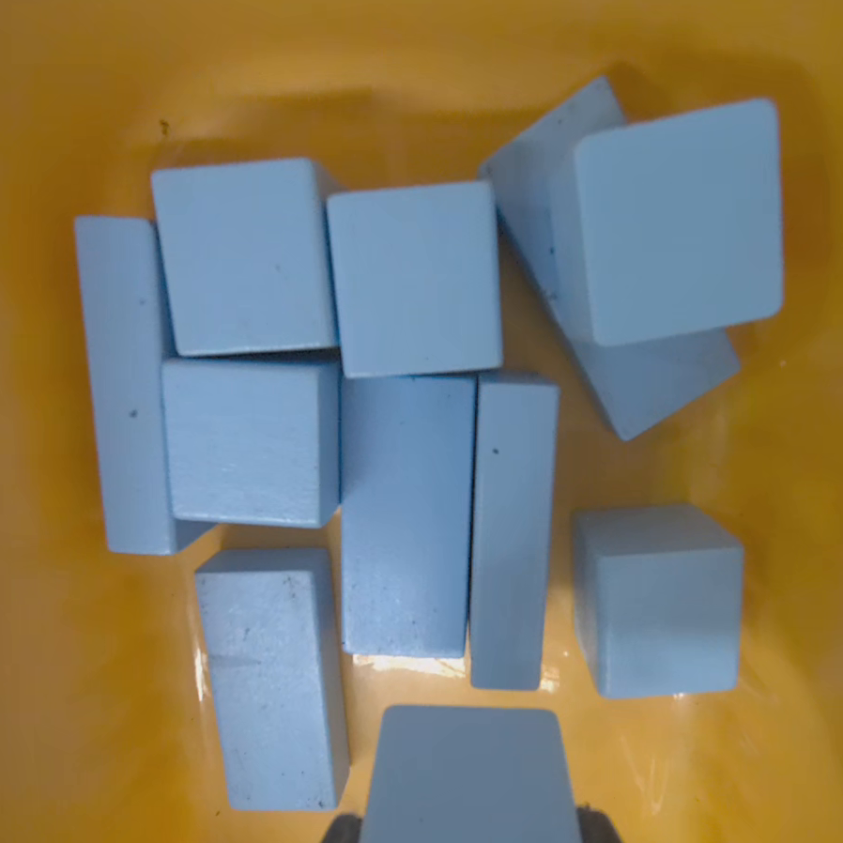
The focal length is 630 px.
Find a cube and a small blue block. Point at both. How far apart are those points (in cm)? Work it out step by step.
Cube: pixel (657, 561), depth ≈ 12.7 cm
Small blue block: pixel (263, 590), depth ≈ 14.5 cm
Offset across the image ≈ 8.5 cm
Depth offset = 14.5 - 12.7 = 1.8 cm
Total distance = √(offset across the image² + depth offset²) = √(8.5² + 1.8²) = 8.7 cm
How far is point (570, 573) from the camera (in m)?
0.16
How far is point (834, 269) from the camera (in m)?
0.11
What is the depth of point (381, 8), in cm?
11.1
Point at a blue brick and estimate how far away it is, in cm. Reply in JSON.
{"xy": [407, 417], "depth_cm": 13.4}
